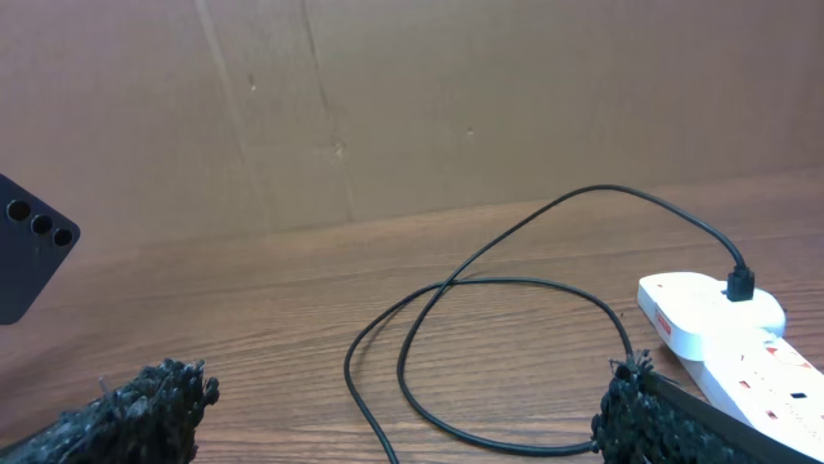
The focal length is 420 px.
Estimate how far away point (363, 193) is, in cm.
63.9
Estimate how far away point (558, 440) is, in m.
0.27
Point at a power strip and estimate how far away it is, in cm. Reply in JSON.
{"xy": [760, 382], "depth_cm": 25.6}
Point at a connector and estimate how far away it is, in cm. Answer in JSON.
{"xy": [742, 276], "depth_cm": 26.7}
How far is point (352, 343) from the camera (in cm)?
39.6
